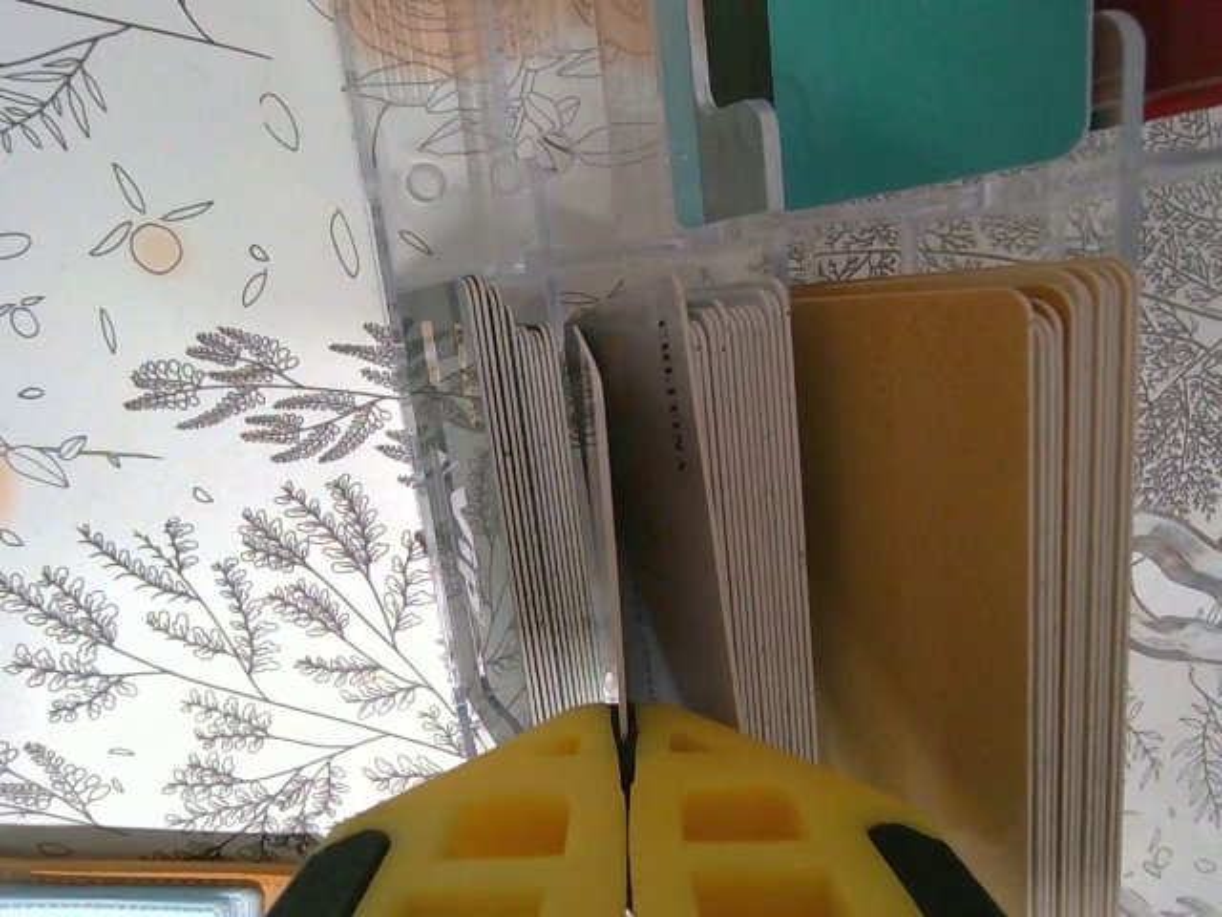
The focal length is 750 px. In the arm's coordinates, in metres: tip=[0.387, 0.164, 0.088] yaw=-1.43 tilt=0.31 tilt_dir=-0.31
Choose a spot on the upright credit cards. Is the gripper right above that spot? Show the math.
Upright credit cards: at (745, 497)
Going straight down, the gripper lands at: (612, 695)
Error right in the image ~ 0.014 m
Error up in the image ~ 0.031 m
Image right, in the arm's axes = (cos(yaw), sin(yaw)) = (cos(-1.43), sin(-1.43)) = (0.140, -0.990)
Image up, in the arm's axes = (-sin(yaw), cos(yaw)) = (0.990, 0.140)
Move = error right * image right + error up * image up = 0.014 * (0.140, -0.990) + 0.031 * (0.990, 0.140) = (0.033, -0.010) m
Goal = tip + move = (0.387, 0.164) + (0.033, -0.010) = (0.420, 0.154) m
Length of the move = sqrt(0.033**2 + (-0.010)**2) = 0.034 m
Lined up (within 0.02 m)? 0.034 >= 0.02, so no
